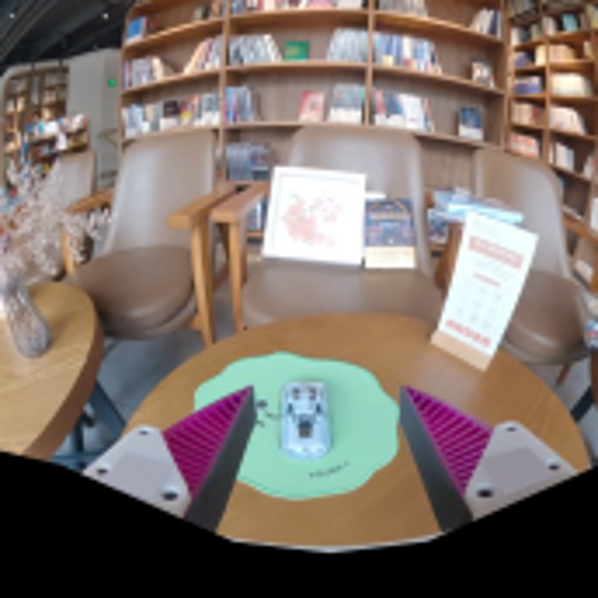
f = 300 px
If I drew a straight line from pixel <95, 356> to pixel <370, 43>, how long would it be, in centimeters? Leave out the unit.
189.1
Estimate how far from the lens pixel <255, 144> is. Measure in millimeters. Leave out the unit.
1973
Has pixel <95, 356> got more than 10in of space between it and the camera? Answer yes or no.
Yes
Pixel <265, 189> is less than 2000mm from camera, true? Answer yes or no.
Yes
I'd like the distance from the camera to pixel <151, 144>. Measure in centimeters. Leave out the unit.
99.3
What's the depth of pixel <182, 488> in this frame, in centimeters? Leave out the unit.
7.4
